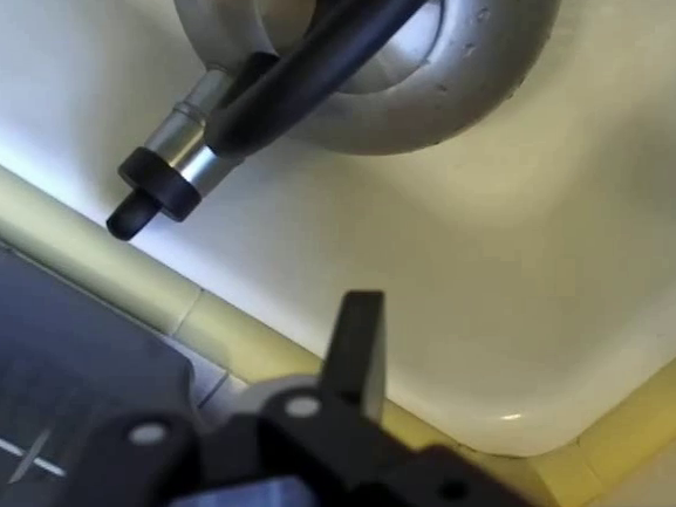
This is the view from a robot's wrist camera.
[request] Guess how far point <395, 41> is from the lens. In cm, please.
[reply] 35.4 cm
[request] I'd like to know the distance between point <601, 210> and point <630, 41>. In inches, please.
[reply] 3.8 in
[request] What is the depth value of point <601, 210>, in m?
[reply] 0.467 m
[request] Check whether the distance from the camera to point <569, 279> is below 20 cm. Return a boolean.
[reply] False
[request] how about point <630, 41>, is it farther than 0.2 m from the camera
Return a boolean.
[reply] True
